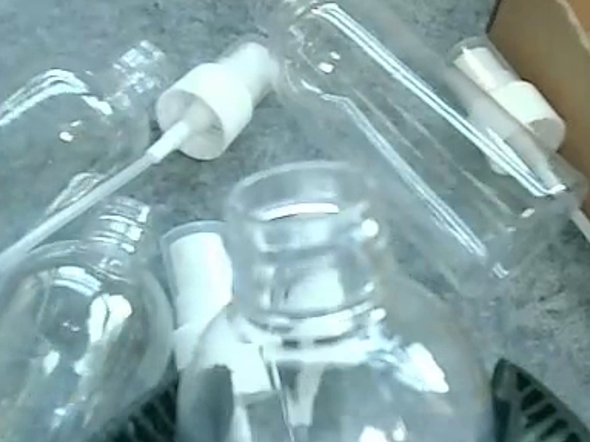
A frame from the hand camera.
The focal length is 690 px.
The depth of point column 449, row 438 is 101 millimetres.
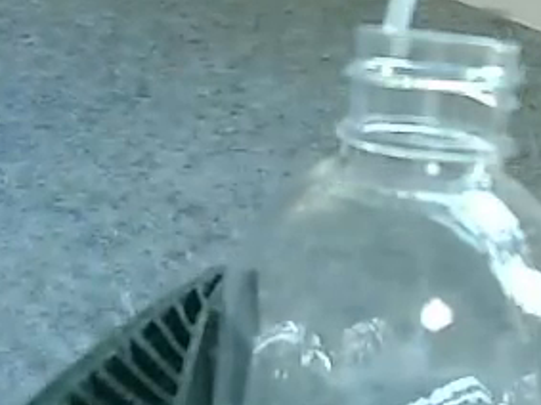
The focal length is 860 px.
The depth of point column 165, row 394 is 98 millimetres.
